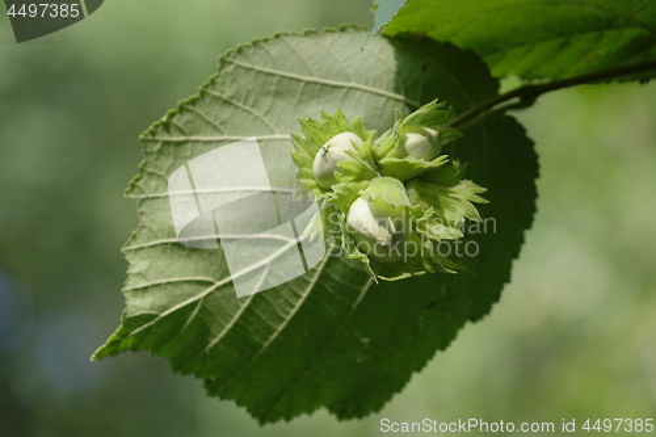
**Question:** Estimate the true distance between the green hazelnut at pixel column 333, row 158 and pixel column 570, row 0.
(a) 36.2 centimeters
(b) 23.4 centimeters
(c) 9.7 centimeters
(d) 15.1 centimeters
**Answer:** (c)

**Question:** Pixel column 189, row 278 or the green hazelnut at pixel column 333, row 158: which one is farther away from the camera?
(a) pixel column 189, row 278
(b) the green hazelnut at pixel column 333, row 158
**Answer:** (a)

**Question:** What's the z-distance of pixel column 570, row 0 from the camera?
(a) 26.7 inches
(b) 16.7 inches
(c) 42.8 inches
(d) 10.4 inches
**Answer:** (d)

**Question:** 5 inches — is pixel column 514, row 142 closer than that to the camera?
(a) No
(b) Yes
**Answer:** (a)

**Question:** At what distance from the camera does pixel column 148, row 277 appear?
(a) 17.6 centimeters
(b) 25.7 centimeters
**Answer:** (b)

